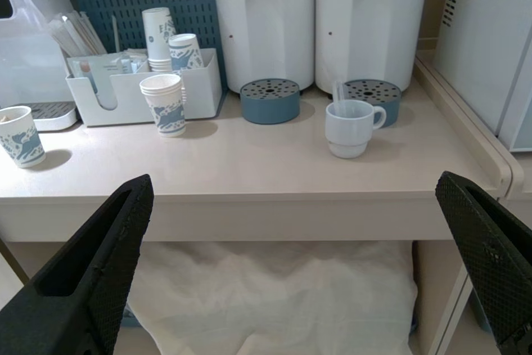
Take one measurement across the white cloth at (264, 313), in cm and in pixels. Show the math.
Physical size ≈ 64.3 cm
Opposite edges: (135, 314), (412, 313)
Apparent size = √((412 - 135)² + (314 - 313)²) = 277 px
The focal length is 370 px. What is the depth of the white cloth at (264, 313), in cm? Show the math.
Distance = focal length · physical size / apparent size = 370 · 64.3 / 277 = 85.9 cm
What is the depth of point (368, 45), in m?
0.691
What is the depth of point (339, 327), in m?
0.818
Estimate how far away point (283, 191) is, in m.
0.541
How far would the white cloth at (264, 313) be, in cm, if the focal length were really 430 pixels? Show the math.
Distance = focal length · physical size / apparent size = 430 · 64.3 / 277 = 99.8 cm
